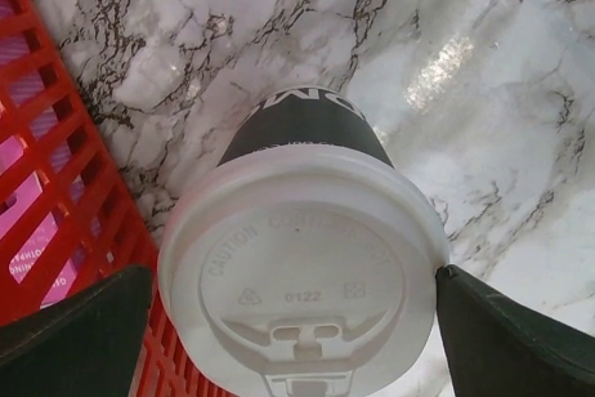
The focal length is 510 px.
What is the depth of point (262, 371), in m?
0.16
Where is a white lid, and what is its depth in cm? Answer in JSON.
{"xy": [303, 286], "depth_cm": 14.4}
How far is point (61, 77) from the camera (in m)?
0.22
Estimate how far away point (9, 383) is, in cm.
7.9
